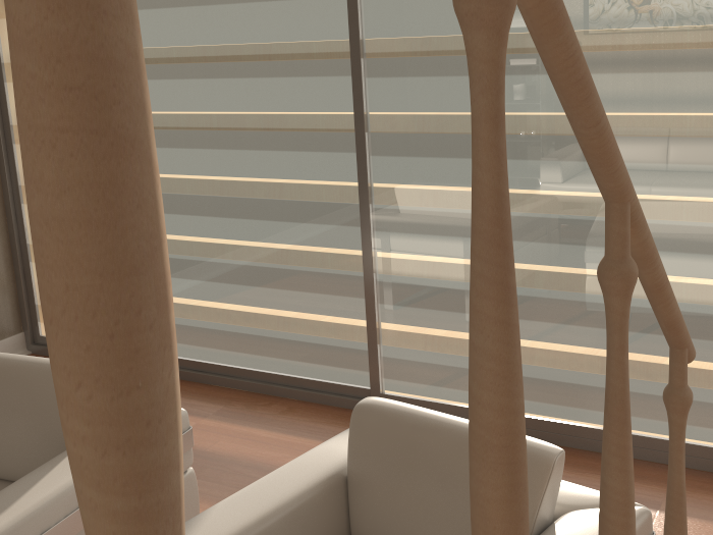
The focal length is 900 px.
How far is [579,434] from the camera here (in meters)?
3.56

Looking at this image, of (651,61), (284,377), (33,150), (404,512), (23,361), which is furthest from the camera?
(284,377)

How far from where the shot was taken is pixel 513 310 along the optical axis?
76cm

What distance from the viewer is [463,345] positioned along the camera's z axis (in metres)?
3.72

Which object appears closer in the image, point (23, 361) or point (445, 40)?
point (23, 361)

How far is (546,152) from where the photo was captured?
333 cm

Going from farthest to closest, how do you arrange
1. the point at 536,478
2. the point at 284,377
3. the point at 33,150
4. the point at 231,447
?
the point at 284,377 → the point at 231,447 → the point at 536,478 → the point at 33,150

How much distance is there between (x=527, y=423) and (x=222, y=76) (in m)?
1.99

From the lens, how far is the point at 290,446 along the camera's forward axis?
3.79m

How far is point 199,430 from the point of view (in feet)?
13.1

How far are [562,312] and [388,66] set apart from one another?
1.19 m

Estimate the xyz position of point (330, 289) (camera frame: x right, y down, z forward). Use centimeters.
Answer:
(-11, 10, 402)

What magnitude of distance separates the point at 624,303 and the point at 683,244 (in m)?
2.19

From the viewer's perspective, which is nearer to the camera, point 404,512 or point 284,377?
point 404,512

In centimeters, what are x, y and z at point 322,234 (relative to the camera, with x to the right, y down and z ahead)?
(-15, -14, 397)

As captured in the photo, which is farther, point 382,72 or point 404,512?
point 382,72

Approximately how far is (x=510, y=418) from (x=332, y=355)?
3357 millimetres

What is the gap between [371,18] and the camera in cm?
355

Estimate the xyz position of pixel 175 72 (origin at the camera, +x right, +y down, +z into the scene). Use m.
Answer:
(-0.83, -0.89, 4.15)

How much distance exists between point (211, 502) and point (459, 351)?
114 cm

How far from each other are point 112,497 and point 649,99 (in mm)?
3006

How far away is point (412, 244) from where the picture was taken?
3724 mm

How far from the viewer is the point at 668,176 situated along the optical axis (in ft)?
10.2
